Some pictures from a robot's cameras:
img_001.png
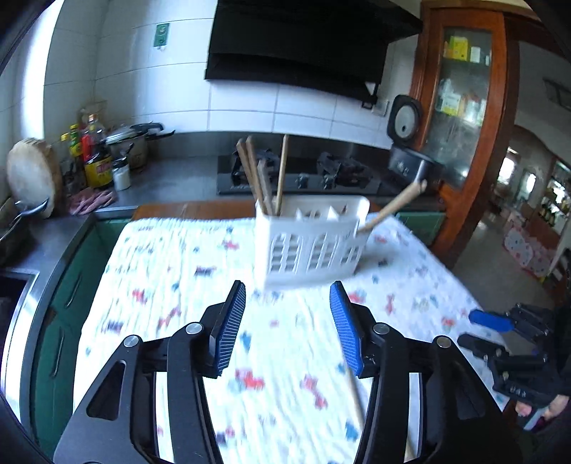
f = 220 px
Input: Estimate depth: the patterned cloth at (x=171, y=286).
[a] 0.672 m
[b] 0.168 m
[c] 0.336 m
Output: c
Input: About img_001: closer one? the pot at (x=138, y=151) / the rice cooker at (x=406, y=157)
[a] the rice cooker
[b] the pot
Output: b
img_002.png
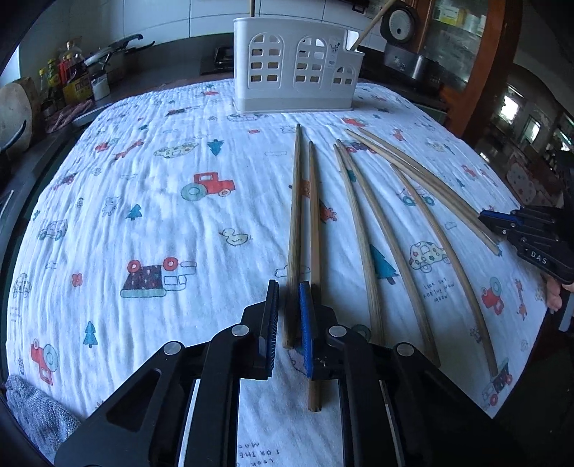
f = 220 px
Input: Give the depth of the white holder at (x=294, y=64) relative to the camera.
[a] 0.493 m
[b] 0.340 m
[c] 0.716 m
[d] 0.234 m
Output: d
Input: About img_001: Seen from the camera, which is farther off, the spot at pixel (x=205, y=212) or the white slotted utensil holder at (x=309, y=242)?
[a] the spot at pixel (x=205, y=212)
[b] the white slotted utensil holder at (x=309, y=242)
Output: a
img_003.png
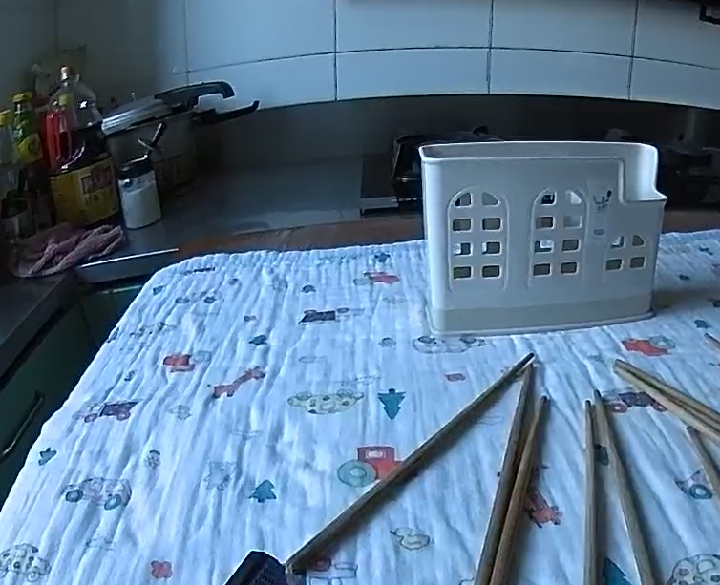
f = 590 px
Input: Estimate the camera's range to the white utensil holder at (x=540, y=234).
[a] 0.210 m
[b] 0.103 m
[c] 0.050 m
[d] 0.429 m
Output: d
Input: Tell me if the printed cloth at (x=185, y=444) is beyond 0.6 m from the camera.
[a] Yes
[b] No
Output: b
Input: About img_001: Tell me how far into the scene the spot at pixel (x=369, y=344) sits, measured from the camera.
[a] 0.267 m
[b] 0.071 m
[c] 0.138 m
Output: b
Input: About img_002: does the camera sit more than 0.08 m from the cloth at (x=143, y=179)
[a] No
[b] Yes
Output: b
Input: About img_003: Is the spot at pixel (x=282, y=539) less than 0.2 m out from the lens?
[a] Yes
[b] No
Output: b
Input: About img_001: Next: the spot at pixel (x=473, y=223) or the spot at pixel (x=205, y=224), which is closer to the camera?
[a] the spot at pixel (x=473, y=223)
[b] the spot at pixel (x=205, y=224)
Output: b
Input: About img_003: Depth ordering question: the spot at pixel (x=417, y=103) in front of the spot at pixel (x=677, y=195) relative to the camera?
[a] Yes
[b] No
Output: b
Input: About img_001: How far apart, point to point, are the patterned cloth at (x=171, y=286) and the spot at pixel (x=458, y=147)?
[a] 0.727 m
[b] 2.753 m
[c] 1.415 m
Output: c
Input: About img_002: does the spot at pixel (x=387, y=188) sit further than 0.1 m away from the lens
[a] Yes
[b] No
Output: a
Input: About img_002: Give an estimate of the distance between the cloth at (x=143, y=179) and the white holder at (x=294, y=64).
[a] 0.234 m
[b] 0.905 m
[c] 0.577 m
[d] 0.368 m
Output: a
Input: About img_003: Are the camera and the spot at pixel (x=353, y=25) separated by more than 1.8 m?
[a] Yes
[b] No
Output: b
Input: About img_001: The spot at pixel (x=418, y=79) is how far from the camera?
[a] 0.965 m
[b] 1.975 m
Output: a
